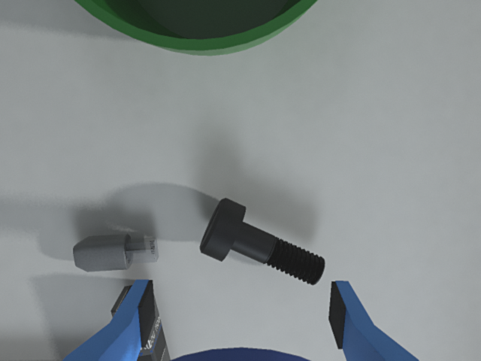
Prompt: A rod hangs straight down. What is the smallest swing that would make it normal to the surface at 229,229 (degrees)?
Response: 24 deg

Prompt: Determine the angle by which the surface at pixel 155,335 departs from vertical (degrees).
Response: 0 deg

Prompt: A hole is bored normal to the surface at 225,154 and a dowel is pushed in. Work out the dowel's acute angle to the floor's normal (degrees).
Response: 0 deg

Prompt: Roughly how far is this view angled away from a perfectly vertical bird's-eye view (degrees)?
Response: 14 deg

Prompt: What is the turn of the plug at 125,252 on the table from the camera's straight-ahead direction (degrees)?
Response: 86 deg

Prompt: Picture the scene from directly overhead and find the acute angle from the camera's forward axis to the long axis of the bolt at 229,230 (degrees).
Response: 64 deg

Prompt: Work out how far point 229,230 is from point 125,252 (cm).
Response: 6 cm

